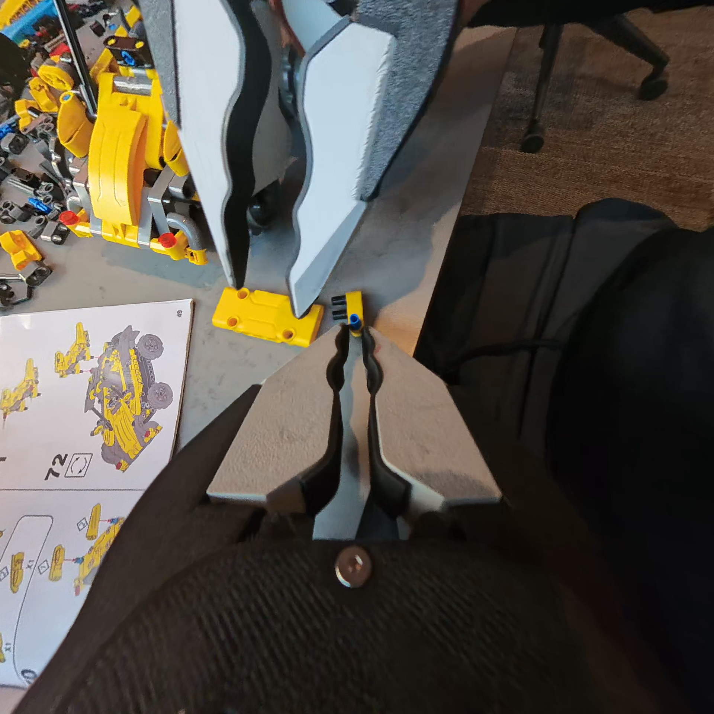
**Estimate, in the real 3D scene, the distance from point (230, 552) to point (642, 321).**
22.5 cm

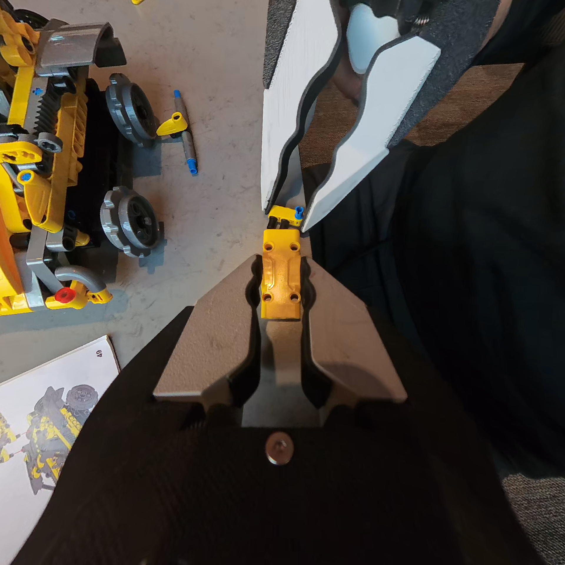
**Estimate, in the real 3D scene, the distance from point (178, 136) to point (76, 126).**
6.2 cm

